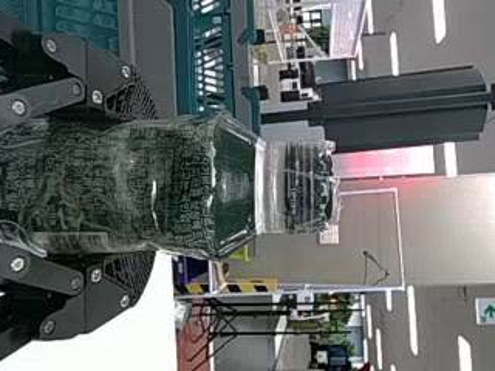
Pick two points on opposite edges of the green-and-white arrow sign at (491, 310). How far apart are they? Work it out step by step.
Actual size ≈ 23.6 cm
Endpoints: (491, 297), (491, 325)
Apparent size = 325 − 297 = 28 px
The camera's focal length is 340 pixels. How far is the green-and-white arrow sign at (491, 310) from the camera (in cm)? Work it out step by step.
Distance from the camera = focal length × actual size / apparent size = 340 × 23.6 / 28 = 286.6 cm
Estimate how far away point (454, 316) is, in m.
3.462
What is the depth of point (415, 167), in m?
2.166
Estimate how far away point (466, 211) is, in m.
2.079
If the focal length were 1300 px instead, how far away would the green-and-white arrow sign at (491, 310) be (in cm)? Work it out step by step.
Distance from the camera = focal length × actual size / apparent size = 1300 × 23.6 / 28 = 1095.7 cm
